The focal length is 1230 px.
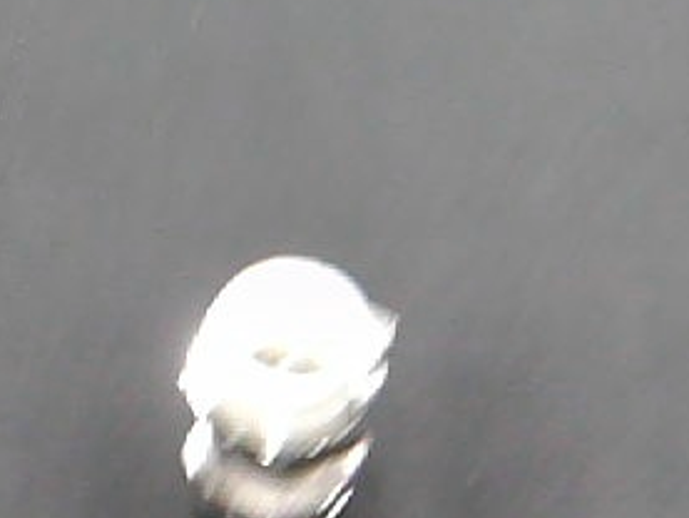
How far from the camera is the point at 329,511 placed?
38.7 cm

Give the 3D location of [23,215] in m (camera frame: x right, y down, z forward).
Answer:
(-0.117, -0.016, 0.447)

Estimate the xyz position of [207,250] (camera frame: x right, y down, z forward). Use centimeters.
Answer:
(-5.0, -0.3, 44.6)

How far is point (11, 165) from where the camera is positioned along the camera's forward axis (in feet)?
1.507

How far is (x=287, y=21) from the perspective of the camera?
1.695 feet

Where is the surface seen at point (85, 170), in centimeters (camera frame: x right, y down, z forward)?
(-9.8, -3.3, 46.1)

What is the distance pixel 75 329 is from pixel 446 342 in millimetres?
128

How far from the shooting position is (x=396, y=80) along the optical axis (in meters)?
0.503

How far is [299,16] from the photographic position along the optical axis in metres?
0.519

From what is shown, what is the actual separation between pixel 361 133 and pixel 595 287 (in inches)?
4.27

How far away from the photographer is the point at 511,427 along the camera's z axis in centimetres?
41.6

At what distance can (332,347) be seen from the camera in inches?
11.78

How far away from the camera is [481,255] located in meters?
0.456

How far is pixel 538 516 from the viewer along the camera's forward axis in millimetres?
399
